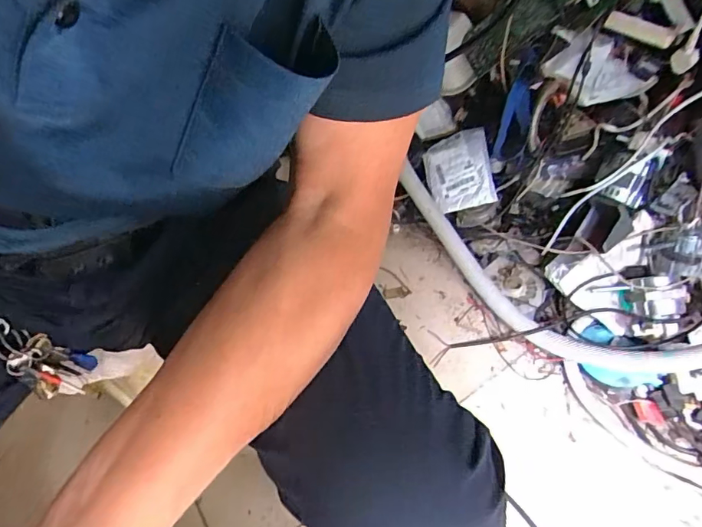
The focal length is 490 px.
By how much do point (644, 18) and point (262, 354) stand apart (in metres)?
0.753

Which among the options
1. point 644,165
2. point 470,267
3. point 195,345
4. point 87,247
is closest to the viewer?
point 195,345

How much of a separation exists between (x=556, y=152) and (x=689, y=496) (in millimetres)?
572

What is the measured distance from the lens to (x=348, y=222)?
30.7 cm

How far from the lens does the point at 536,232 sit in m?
0.974

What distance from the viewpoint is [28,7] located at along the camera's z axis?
182mm

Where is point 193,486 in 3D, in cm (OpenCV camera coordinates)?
(-8.5, 12.0, 26.5)

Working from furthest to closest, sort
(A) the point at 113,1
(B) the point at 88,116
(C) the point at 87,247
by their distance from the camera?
1. (C) the point at 87,247
2. (B) the point at 88,116
3. (A) the point at 113,1

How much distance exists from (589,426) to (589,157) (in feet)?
1.548

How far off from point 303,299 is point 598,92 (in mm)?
794

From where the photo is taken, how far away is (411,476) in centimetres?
25.7

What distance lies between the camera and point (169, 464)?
258mm

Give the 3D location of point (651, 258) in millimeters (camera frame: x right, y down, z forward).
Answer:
(499, -8, 820)

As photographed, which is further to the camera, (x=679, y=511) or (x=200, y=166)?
(x=679, y=511)

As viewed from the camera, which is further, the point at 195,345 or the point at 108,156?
the point at 195,345

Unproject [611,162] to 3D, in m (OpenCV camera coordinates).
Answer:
(0.436, -0.169, 0.827)

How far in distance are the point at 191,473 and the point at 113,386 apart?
20.90 inches

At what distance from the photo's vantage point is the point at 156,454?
25.8cm

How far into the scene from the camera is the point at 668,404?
777 mm

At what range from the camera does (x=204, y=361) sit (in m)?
0.278

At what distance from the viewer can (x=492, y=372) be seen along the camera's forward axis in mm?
840

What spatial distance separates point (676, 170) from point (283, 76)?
34.24 inches

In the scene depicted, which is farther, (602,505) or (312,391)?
(602,505)
